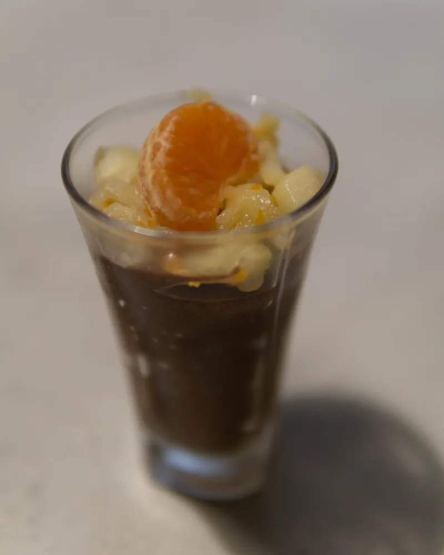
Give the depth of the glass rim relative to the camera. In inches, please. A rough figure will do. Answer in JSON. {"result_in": 7}
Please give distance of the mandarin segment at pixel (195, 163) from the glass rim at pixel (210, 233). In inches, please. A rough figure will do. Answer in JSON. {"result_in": 1}
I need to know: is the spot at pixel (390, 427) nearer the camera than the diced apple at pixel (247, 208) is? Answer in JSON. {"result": false}
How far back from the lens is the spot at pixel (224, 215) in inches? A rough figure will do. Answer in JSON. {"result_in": 8}
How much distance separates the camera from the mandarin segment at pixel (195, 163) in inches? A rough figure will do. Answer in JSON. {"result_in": 8}
